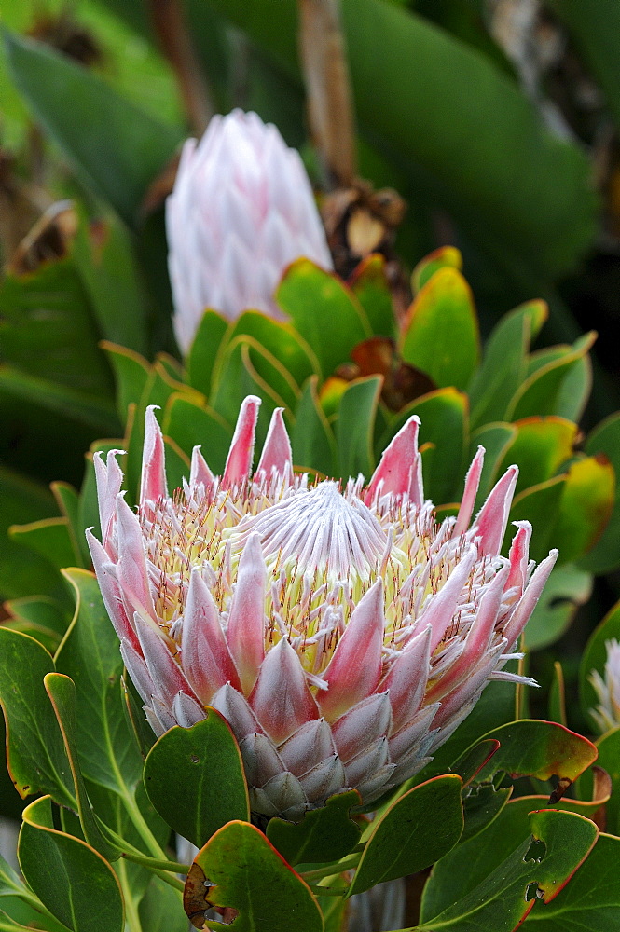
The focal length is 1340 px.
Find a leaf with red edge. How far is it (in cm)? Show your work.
Position in the image: (540, 752)
Opposite edges: (484, 736), (596, 757)
Size in the image = √((596 − 484)² + (757 − 736)²) = 114 px
Actual size ≈ 4.1 cm
Distance = focal length × actual size / size in the image = 1340 × 4.1 / 114 = 48.2 cm
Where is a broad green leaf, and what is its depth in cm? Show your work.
Position in the image: (99, 691)
Opposite edges: (76, 569), (123, 797)
Size in the image = √((123 − 76)² + (797 − 569)²) = 233 px
Actual size ≈ 9.1 cm
Distance = focal length × actual size / size in the image = 1340 × 9.1 / 233 = 52.3 cm
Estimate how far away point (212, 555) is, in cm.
48.4
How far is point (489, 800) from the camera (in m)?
0.48
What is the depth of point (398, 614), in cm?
46.7
